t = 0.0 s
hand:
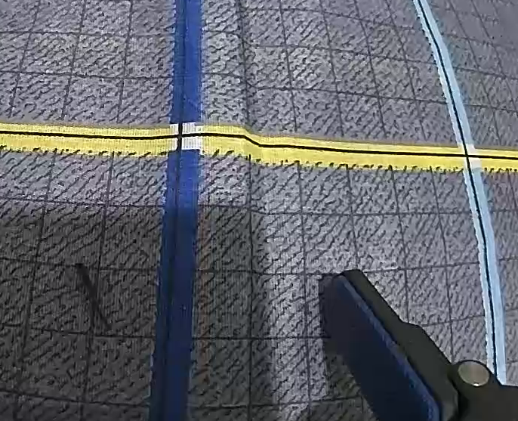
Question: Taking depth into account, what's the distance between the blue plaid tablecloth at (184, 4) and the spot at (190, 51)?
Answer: 2.1 centimeters

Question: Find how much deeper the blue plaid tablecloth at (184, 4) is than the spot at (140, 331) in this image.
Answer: 3.7 centimeters

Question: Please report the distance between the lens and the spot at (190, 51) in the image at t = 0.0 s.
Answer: 13.8 centimeters

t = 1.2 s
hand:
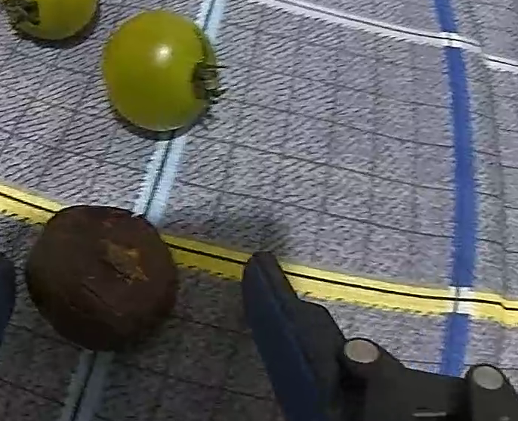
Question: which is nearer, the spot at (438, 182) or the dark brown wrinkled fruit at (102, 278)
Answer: the dark brown wrinkled fruit at (102, 278)

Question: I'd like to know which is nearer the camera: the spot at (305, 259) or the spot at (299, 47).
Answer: the spot at (305, 259)

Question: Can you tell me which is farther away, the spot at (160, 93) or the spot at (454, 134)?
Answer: the spot at (454, 134)

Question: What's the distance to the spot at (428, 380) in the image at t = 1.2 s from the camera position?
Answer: 8.3 centimeters

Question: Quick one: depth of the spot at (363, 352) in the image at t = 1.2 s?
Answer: 8.5 centimeters

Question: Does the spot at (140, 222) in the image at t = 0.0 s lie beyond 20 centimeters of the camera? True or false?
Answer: false

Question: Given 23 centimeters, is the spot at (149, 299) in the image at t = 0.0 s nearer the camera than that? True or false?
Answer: true

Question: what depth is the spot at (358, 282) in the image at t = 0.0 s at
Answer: 10.8 centimeters

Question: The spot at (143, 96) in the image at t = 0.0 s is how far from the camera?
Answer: 12.9 centimeters

